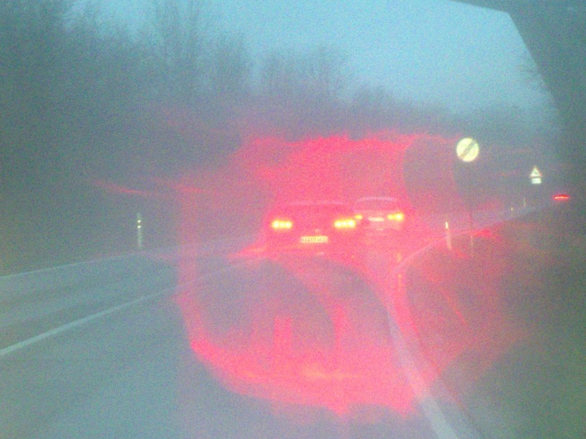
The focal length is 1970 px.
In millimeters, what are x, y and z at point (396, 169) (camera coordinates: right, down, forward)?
(2503, -1208, 47570)

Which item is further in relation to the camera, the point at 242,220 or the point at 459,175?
the point at 459,175

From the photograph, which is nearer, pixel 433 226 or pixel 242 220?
pixel 242 220

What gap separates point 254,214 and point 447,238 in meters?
14.1

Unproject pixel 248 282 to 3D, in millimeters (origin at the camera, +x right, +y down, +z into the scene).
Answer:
(-775, 1083, 34123)

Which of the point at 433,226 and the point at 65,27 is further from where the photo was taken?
the point at 65,27

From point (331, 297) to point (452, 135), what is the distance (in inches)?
562

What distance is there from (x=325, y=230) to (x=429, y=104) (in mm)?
14037

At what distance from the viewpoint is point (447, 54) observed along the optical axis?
156 ft

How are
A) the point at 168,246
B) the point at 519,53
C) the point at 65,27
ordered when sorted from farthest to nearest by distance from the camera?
the point at 65,27, the point at 168,246, the point at 519,53

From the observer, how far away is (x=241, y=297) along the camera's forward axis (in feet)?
111

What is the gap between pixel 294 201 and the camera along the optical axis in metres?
34.2

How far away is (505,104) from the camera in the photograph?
47.3 metres

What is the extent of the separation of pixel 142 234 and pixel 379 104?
1330 centimetres

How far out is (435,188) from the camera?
156 ft

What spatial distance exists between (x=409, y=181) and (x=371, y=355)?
13965 millimetres

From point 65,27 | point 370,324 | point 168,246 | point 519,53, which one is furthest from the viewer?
point 65,27

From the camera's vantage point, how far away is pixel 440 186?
156ft

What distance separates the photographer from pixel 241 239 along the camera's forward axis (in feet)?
112

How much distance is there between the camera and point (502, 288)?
1870 inches

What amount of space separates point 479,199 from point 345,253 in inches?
550

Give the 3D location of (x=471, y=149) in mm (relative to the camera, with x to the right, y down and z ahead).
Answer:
(4315, -1670, 47495)

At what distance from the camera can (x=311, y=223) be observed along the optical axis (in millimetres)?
34168
